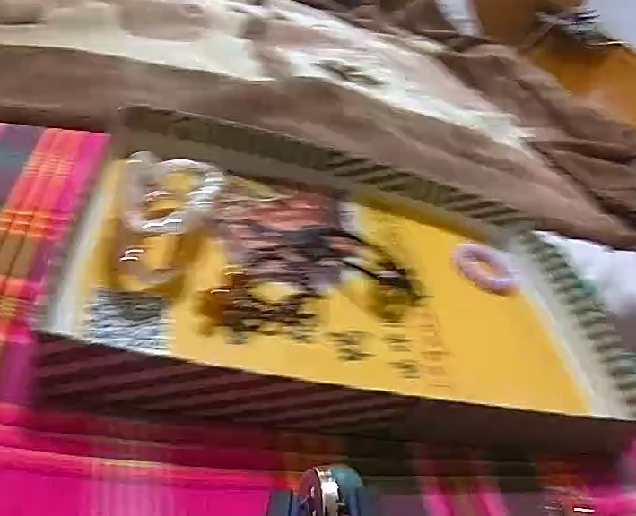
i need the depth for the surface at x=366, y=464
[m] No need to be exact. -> Maybe 0.22 m.
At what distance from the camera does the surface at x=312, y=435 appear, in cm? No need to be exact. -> Roughly 22 cm from the viewpoint.
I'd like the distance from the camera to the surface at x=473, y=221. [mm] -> 450 mm.
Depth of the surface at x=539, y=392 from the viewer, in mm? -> Around 308 mm.
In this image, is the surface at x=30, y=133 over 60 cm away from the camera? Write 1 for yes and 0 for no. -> 0
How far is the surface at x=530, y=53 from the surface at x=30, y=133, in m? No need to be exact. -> Roughly 2.15 m.
